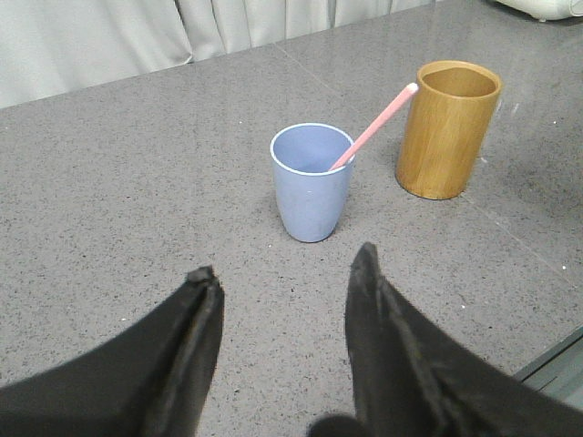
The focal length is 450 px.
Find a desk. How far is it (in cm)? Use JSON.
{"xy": [138, 181], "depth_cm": 53.6}
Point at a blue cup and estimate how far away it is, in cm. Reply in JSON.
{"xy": [311, 179], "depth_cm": 38.4}
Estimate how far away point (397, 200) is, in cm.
50.9
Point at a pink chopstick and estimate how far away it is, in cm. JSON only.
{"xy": [373, 125], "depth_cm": 34.2}
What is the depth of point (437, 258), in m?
0.449
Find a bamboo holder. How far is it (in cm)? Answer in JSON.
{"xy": [445, 127], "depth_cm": 44.4}
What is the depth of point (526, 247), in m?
0.460
